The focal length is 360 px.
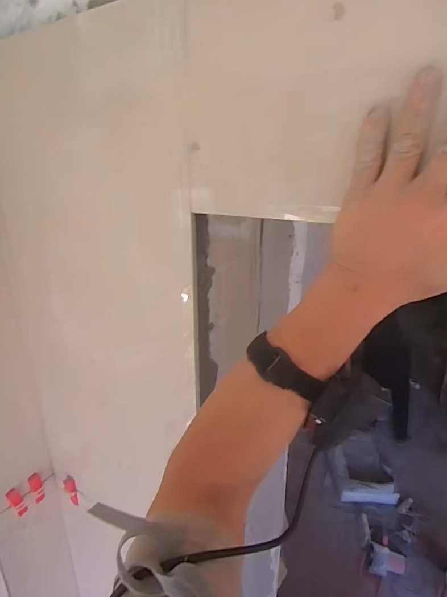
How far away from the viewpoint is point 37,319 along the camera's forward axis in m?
0.689

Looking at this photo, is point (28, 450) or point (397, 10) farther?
point (28, 450)

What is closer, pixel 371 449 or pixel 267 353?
pixel 267 353

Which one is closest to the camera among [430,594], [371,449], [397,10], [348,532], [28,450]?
[397,10]

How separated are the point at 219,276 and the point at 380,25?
0.965 ft

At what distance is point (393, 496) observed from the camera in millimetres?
2148

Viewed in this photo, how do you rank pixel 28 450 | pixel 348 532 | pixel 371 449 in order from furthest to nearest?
pixel 371 449
pixel 348 532
pixel 28 450

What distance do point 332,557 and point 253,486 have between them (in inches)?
94.29

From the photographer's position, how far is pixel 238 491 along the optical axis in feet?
0.983

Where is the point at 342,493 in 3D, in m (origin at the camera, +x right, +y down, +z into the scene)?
(0.728, 1.196, 2.226)

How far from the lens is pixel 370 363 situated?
8.401 feet

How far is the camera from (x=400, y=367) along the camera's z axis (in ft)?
8.430

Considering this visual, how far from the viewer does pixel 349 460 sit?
8.425ft

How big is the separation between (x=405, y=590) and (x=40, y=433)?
203.0 centimetres

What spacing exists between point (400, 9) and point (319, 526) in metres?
2.626

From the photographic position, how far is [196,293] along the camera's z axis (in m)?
0.429

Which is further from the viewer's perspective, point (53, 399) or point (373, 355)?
point (373, 355)

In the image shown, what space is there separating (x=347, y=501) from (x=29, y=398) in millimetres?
2165

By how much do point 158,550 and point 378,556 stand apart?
2.190 m

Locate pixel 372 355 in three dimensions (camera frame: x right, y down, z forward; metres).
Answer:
(1.063, 0.403, 2.581)

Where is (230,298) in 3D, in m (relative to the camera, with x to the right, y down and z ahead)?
(0.010, 0.000, 0.511)

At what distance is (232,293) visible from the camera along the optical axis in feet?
1.689

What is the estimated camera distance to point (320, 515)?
2.279 metres
